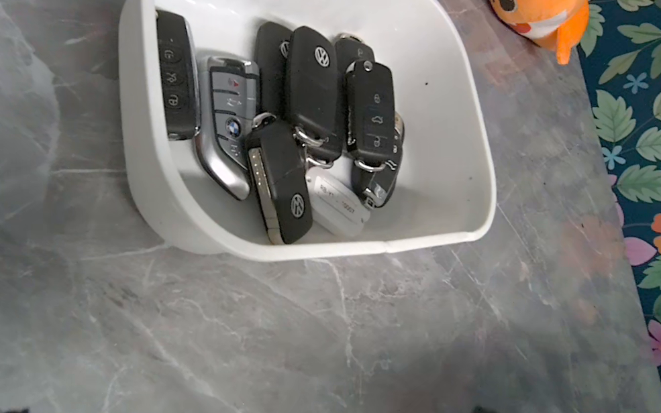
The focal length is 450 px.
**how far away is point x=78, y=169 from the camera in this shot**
19 centimeters

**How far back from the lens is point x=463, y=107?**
34 centimeters

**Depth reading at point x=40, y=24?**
19 centimeters

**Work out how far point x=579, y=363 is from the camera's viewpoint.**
50 centimeters

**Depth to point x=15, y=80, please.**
18 centimeters

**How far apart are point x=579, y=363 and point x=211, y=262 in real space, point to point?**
42 centimeters

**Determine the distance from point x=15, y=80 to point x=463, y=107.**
28 centimeters

